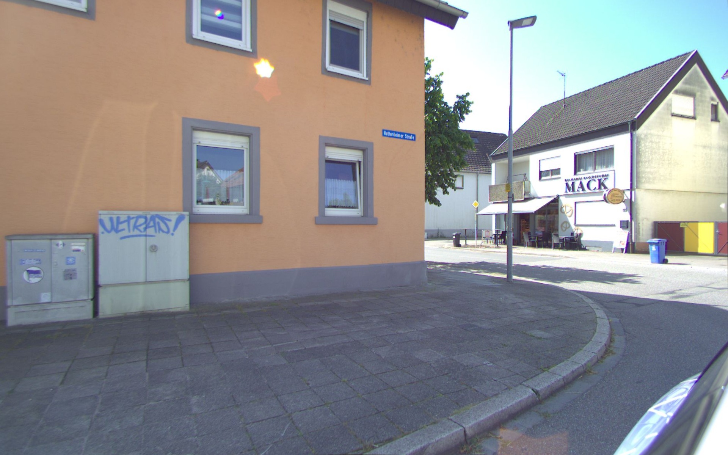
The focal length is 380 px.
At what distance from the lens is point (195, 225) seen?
619 centimetres

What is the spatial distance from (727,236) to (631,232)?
346 centimetres

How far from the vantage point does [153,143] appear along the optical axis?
232 inches

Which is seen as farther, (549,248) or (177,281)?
(549,248)

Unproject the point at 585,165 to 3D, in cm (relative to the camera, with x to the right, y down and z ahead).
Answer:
(1316, -320, 2188)

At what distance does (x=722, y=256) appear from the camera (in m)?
15.7

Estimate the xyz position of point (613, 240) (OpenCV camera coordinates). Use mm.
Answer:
(13432, 878, 19859)

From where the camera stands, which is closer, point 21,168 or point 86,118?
point 21,168

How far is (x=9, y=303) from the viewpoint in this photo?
4678 mm

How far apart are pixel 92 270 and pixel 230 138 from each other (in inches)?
114

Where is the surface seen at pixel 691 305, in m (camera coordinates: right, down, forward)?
(6.15, 1.46, 6.97)

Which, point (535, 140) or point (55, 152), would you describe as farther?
point (535, 140)

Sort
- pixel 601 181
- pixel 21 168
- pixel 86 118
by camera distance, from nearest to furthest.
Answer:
pixel 21 168 < pixel 86 118 < pixel 601 181

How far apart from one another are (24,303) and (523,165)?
28901 millimetres

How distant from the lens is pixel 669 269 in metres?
12.6

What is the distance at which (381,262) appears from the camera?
7.98 m

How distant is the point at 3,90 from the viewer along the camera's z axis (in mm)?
4988

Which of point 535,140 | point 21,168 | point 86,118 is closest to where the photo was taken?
point 21,168

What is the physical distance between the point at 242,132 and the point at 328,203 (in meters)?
2.16

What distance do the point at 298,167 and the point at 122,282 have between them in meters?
3.36

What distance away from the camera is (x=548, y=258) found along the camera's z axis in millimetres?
17114

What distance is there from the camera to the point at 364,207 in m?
7.94

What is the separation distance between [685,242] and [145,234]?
2238 centimetres
